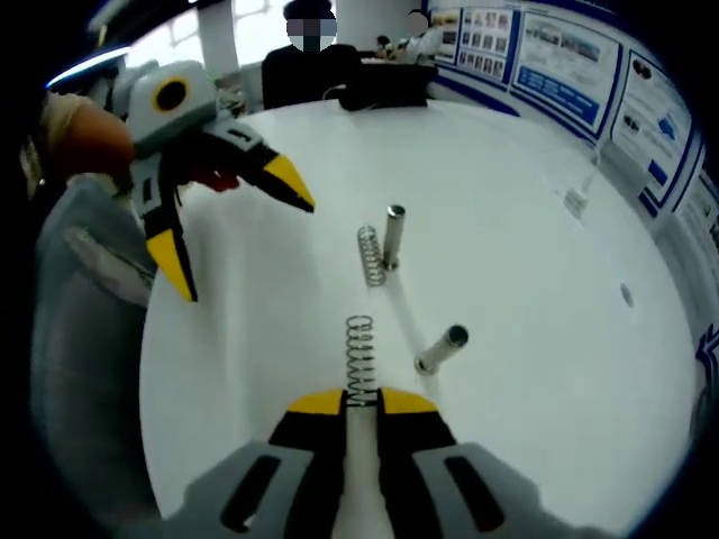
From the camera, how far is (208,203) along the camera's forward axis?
0.811 feet

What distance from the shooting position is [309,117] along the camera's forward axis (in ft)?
1.368

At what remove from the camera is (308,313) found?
169 millimetres

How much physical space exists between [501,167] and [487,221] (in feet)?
0.560

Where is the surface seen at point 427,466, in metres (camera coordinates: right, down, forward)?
(0.017, 0.050, 0.046)

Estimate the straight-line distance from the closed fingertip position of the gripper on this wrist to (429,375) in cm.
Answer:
4.5

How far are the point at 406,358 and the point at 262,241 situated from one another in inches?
6.42

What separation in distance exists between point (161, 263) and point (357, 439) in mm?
161

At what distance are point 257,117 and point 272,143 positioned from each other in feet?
0.778

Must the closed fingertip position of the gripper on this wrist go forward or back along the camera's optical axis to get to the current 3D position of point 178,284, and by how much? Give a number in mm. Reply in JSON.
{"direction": "back", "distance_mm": 19}

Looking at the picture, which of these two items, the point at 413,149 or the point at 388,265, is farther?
the point at 413,149

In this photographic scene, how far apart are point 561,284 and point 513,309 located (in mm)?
85

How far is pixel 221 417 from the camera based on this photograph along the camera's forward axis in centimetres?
12.2

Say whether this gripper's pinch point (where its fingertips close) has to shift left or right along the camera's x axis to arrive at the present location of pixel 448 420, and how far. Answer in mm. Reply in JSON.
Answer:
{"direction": "right", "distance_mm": 52}

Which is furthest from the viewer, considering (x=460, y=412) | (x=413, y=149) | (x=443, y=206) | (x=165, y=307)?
(x=413, y=149)

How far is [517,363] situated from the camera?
0.479 ft

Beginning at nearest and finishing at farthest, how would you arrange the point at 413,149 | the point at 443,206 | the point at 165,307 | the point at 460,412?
1. the point at 460,412
2. the point at 165,307
3. the point at 443,206
4. the point at 413,149

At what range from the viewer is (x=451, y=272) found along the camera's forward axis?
192 mm

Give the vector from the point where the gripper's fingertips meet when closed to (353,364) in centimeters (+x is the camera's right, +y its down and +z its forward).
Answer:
(-1.1, -0.5, 2.1)

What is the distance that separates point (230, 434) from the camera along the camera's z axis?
0.116m

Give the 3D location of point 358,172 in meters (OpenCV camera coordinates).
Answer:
(-0.006, -0.132, 0.275)

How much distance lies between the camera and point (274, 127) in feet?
1.279

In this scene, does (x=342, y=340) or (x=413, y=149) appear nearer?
(x=342, y=340)

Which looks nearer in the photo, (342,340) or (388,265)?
(342,340)

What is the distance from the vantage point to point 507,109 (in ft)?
5.887

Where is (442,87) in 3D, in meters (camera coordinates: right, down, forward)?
(1.277, -3.102, 2.757)

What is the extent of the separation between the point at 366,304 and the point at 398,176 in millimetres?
178
